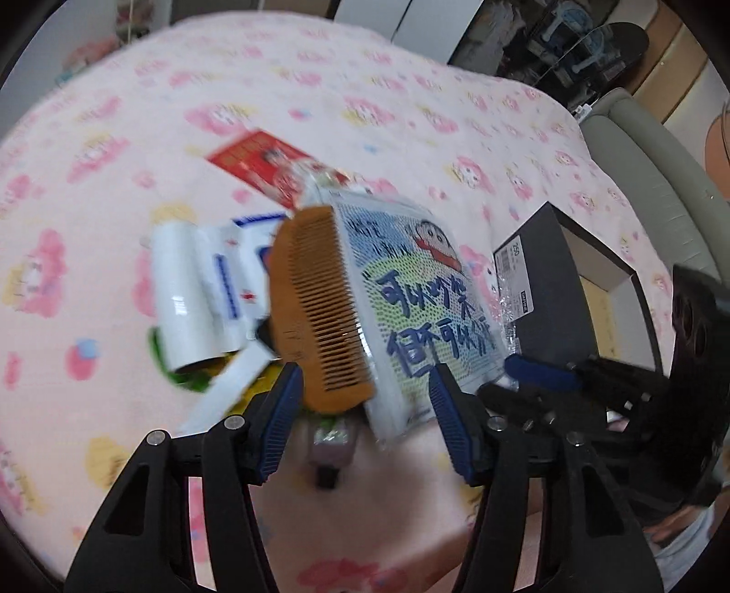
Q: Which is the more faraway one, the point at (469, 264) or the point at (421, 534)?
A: the point at (469, 264)
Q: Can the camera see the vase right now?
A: no
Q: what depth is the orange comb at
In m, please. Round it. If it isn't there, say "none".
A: about 0.15 metres
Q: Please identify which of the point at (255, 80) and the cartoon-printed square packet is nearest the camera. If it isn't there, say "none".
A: the cartoon-printed square packet
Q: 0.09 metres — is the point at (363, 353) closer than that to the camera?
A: no
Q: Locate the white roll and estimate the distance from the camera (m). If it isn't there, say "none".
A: (190, 297), 0.15 metres
